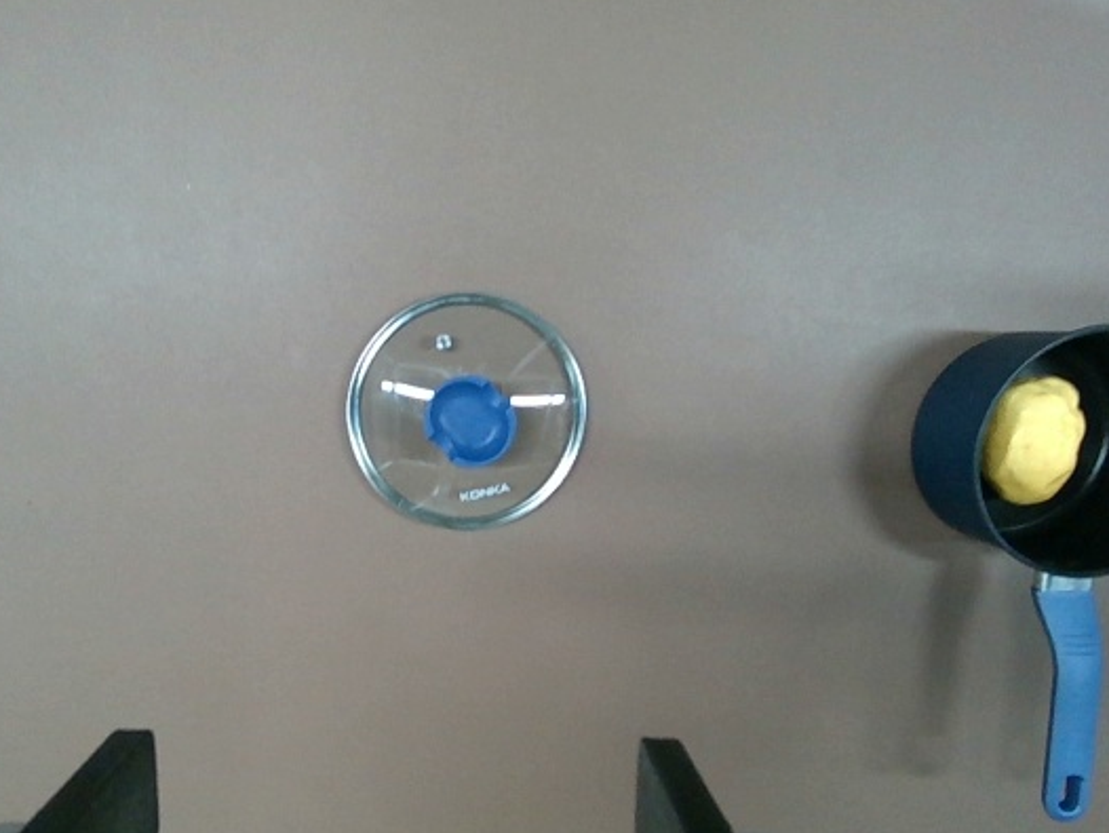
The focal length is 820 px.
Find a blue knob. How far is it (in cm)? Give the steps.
Position in the image: (464, 412)
Opposite edges: (438, 388), (502, 452)
Span in the image = sqrt((502 - 438)^2 + (452 - 388)^2) = 91 px
Physical span ≈ 6.2 cm
Depth = focal length * physical span / span in the image = 820 * 6.2 / 91 = 55.9 cm
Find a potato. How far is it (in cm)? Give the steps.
Position in the image: (1034, 441)
Opposite edges: (1014, 504), (1051, 377)
Span in the image = sqrt((1051 - 1014)^2 + (504 - 377)^2) = 132 px
Physical span ≈ 9.3 cm
Depth = focal length * physical span / span in the image = 820 * 9.3 / 132 = 57.8 cm
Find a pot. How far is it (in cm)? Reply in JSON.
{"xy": [949, 458], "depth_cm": 56.1}
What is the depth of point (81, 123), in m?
0.560
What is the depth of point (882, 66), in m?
0.570
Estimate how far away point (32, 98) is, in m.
0.556
